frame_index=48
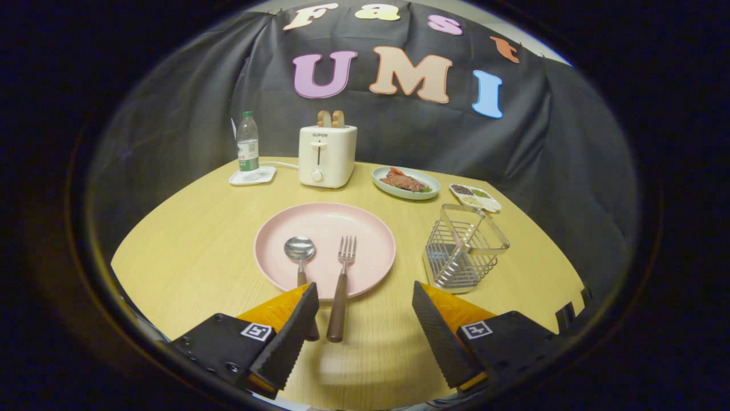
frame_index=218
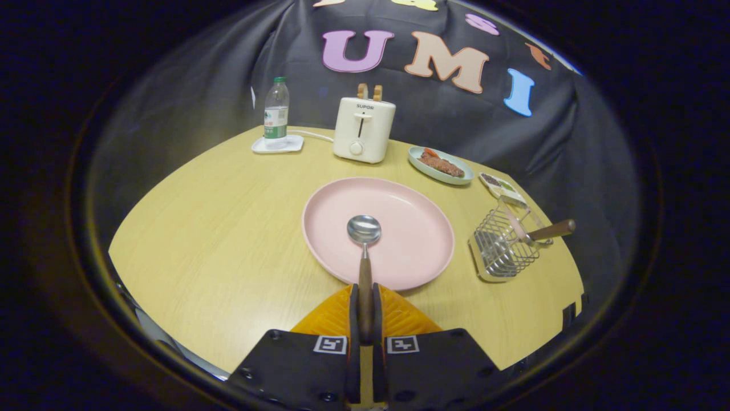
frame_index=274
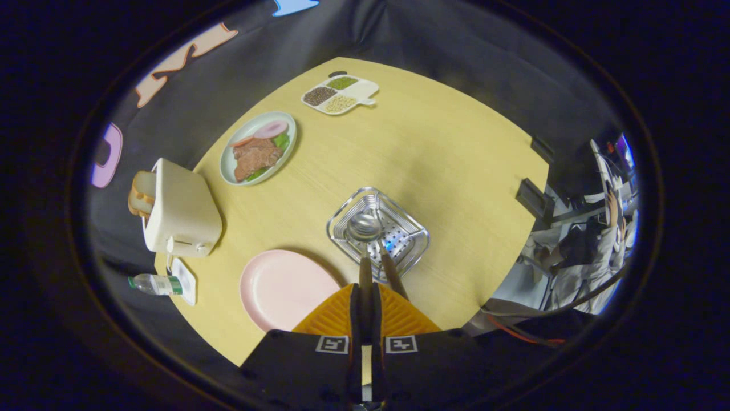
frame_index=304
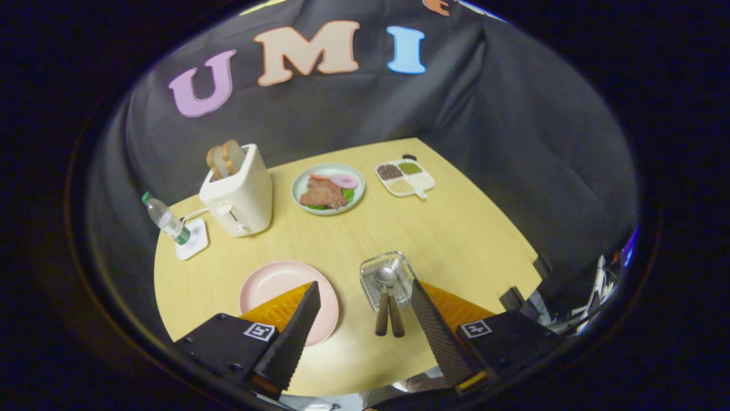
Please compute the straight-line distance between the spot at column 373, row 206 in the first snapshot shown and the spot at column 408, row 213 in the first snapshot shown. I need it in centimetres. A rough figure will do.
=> 8 cm
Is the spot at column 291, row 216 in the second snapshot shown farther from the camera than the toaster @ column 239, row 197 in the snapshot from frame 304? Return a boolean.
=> false
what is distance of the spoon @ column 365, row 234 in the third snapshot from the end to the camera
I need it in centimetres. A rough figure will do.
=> 22 cm
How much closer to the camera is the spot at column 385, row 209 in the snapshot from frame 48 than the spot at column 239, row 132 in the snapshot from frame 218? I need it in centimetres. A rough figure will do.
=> 29 cm
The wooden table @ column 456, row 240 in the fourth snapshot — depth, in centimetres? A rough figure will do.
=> 42 cm
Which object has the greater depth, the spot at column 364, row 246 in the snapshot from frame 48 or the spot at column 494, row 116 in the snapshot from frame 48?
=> the spot at column 494, row 116 in the snapshot from frame 48
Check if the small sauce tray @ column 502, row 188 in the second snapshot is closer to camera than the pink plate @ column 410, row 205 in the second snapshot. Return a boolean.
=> false
